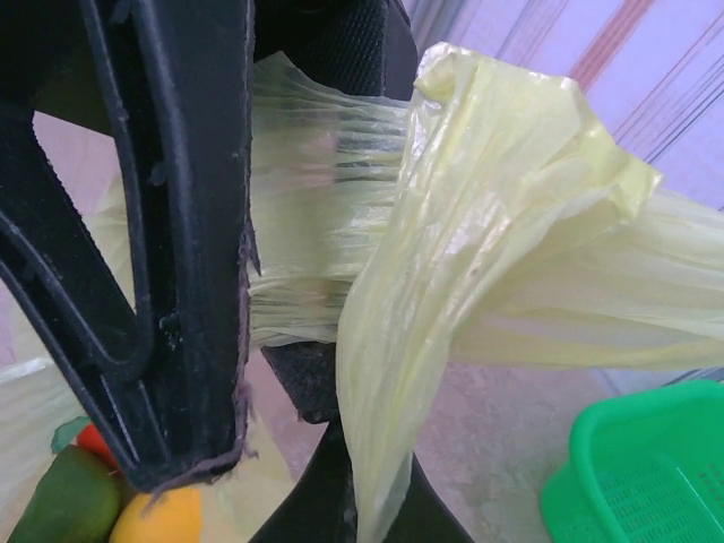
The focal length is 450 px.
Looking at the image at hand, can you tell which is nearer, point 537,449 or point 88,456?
point 88,456

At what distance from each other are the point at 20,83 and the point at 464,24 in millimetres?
770

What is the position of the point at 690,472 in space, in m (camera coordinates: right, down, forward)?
(0.336, 0.206, 0.448)

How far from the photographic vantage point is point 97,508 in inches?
10.31

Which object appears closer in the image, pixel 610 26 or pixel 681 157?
pixel 681 157

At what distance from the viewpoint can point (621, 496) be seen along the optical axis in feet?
1.37

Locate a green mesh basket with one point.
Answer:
(645,475)

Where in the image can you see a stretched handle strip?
(322, 215)

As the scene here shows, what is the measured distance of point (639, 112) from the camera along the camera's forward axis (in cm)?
49.7

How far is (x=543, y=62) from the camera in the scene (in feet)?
1.95

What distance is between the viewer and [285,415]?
36.0cm

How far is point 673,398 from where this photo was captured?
0.39m

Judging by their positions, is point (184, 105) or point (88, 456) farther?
point (88, 456)

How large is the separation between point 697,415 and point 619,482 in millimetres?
99

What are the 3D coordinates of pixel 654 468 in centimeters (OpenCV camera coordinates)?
(30.1, 20.4, 45.1)

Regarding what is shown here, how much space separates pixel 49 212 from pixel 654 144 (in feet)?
1.89

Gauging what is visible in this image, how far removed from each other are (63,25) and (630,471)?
542 mm

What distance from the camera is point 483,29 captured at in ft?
2.22

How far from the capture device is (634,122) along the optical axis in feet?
1.65
